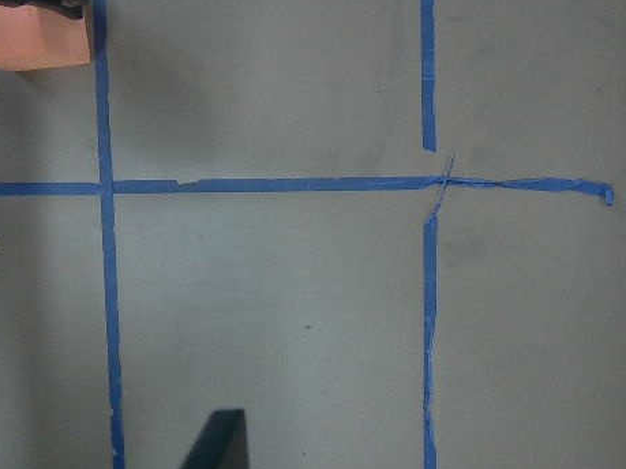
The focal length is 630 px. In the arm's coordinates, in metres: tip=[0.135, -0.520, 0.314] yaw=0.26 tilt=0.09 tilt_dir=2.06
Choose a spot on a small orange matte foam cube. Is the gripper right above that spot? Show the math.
Small orange matte foam cube: at (26, 37)
Going straight down, the gripper lands at: (418, 264)
Offset right in the image ≈ -0.253 m
Offset up in the image ≈ 0.162 m
Image right, in the arm's axes = (cos(yaw), sin(yaw)) = (cos(0.26), sin(0.26)) = (0.966, 0.257)
Image up, in the arm's axes = (-sin(yaw), cos(yaw)) = (-0.257, 0.966)
Move = offset right * image right + offset up * image up = -0.253 * (0.966, 0.257) + 0.162 * (-0.257, 0.966) = (-0.286, 0.091) m
Goal = tip + move = (0.135, -0.520) + (-0.286, 0.091) = (-0.151, -0.429) m
Distance to move = sqrt((-0.286)^2 + 0.091^2) = 0.300 m
Lined up (within 0.02 m)? 0.300 >= 0.02, so no
